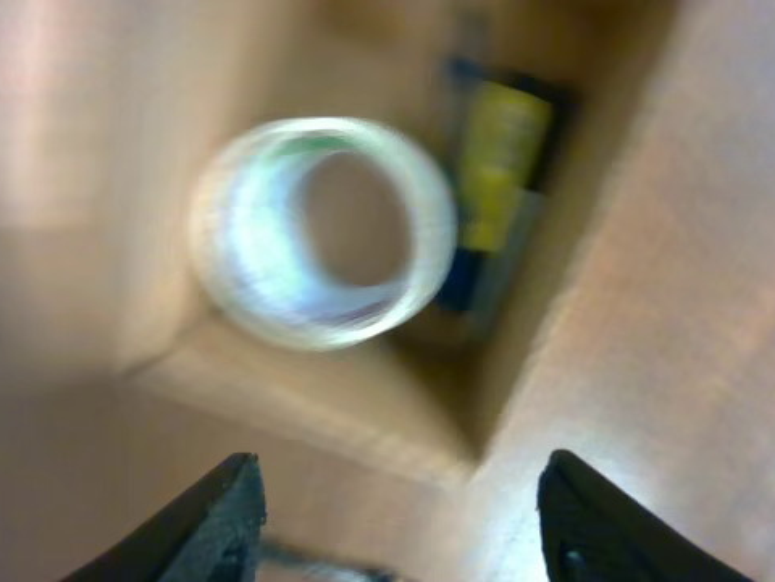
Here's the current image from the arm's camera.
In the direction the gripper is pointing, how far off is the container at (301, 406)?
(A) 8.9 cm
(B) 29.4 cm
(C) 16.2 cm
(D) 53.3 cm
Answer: A
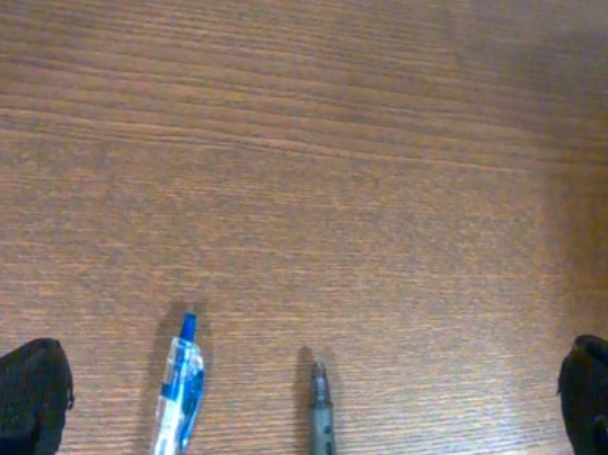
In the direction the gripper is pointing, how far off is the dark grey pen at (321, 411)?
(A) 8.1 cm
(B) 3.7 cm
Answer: A
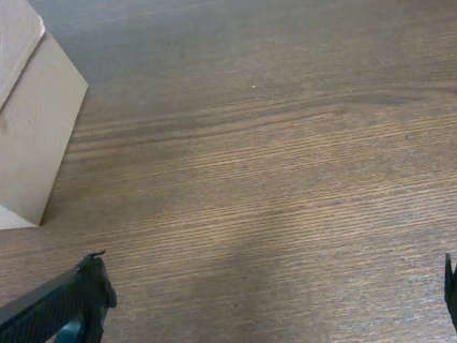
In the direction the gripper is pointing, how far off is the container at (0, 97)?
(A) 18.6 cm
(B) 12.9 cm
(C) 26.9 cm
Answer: B
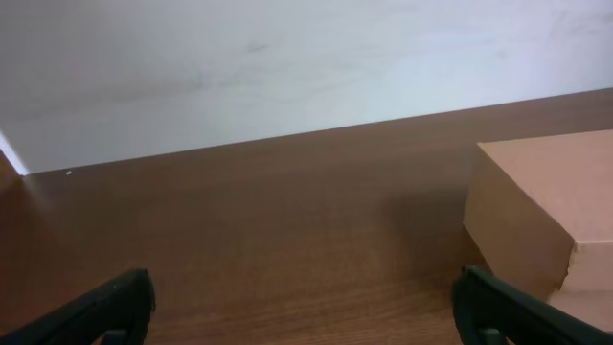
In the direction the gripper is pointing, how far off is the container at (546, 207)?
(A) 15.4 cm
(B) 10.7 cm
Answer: B
